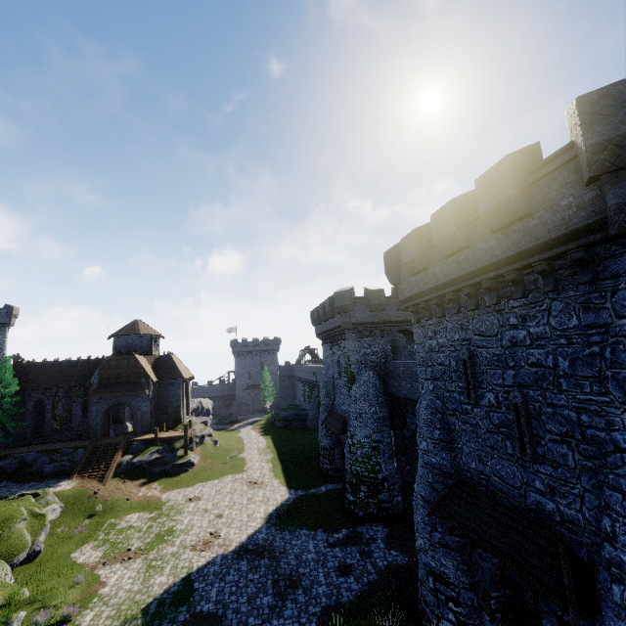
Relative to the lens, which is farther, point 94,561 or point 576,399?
point 94,561

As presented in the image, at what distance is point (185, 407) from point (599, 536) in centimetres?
4145

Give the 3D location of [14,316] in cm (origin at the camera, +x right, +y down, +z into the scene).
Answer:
(-4717, 54, 4941)

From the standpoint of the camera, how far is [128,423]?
4397 cm

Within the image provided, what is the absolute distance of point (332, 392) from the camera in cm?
3180

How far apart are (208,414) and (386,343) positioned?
32675 millimetres

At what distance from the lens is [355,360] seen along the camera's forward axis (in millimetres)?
25750

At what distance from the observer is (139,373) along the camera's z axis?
3653 centimetres

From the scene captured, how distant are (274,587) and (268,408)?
164 ft

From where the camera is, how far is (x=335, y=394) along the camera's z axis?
3042 centimetres

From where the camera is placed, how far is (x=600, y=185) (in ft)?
23.0

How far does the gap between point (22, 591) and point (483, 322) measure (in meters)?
25.7

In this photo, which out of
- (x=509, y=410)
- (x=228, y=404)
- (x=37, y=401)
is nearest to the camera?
(x=509, y=410)

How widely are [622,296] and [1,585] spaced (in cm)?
2842

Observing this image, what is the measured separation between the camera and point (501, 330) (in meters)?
10.5

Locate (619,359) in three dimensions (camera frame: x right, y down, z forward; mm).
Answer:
(7049, 1068, 7195)

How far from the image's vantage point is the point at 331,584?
16.3 meters

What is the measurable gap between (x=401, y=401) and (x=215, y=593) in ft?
51.6

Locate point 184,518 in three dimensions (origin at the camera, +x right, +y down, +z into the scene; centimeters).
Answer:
(-968, 1549, 2355)

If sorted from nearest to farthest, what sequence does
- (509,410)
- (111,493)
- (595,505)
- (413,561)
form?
(595,505)
(509,410)
(413,561)
(111,493)

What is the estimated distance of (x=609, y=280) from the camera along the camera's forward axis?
7328 millimetres

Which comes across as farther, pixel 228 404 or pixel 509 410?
pixel 228 404

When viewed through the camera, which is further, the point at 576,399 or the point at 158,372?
the point at 158,372
